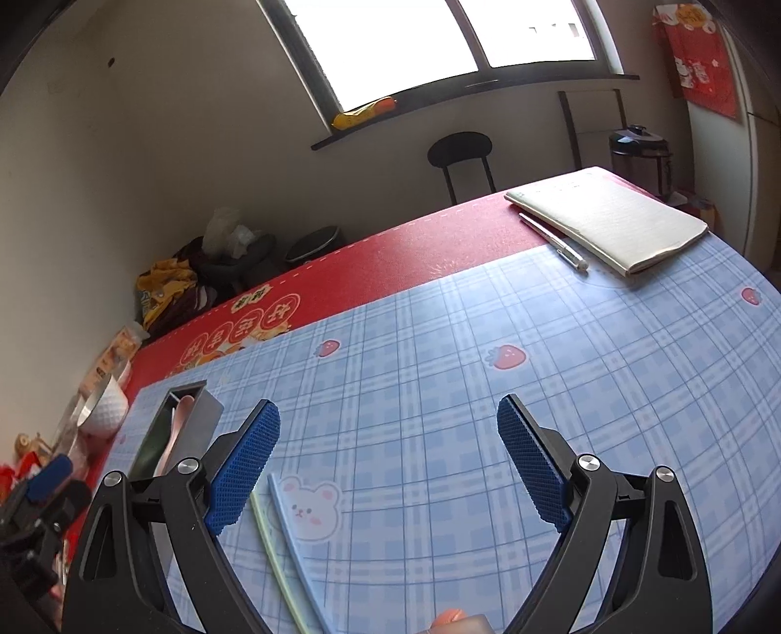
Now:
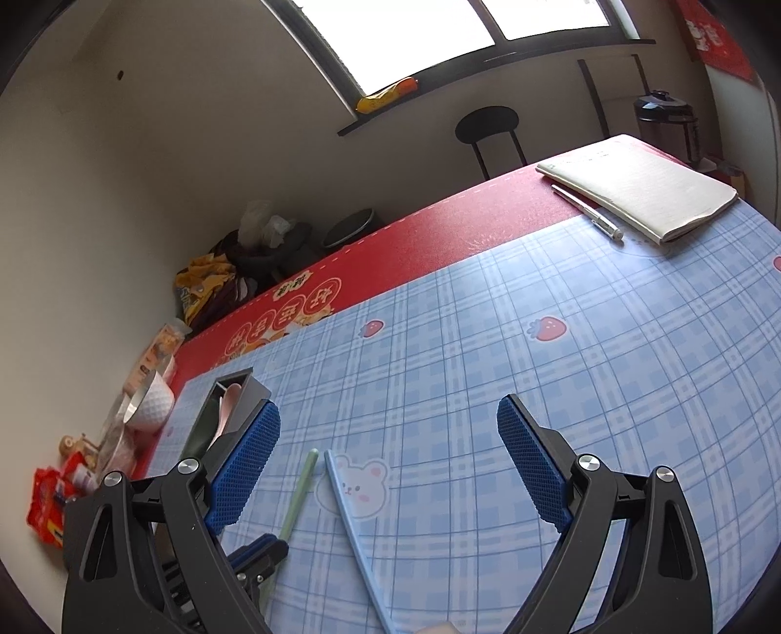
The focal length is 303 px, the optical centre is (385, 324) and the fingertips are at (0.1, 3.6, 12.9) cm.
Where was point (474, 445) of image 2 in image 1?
[428, 472]
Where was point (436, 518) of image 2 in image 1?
[390, 544]
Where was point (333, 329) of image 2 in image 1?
[289, 347]
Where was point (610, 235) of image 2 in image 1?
[575, 266]
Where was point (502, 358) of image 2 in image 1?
[458, 384]
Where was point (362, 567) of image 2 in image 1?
[308, 590]
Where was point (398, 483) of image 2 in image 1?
[350, 507]
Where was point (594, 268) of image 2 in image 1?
[557, 298]
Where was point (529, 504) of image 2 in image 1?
[486, 532]
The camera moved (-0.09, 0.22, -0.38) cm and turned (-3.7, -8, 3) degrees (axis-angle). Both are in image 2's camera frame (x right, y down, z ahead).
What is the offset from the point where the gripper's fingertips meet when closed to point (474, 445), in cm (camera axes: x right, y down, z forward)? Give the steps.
Match in image 1: (428, 472)
Lens distortion: small
With the camera's turn undone = (428, 472) rotated by (3.7, 8, -3) degrees = (478, 449)
Parallax in x = 478 - 474 = 4 px, too small to triangulate
Depth ≈ 17.4 cm
Right of the camera ≈ 5.6 cm
Down from the camera ≈ 7.6 cm
From the fingertips = (right, down, depth) - fingertips = (5.6, 7.6, 17.4) - (0.1, 3.6, 12.9) = (5.5, 4.0, 4.5) cm
Is that point where the fingertips would close? no
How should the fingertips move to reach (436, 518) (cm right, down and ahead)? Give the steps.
Match in image 1: (390, 544)
Lens distortion: too large to triangulate
Depth ≈ 15.2 cm
Right of the camera ≈ 3.0 cm
Down from the camera ≈ 11.5 cm
From the fingertips = (right, down, depth) - fingertips = (3.0, 11.5, 15.2) - (0.1, 3.6, 12.9) = (2.9, 7.9, 2.3) cm
Is that point where the fingertips would close? no
